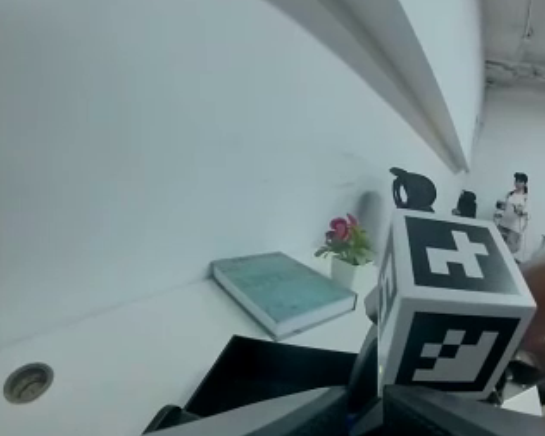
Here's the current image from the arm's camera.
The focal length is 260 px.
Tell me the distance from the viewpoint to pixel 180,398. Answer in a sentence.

It's about 9.5 inches away.

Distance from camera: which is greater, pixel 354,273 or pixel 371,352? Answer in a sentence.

Pixel 354,273 is further.

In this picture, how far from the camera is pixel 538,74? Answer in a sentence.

The camera is 92.9 inches from pixel 538,74.

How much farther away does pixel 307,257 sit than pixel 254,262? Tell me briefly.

Roughly 5.6 inches farther from the camera.

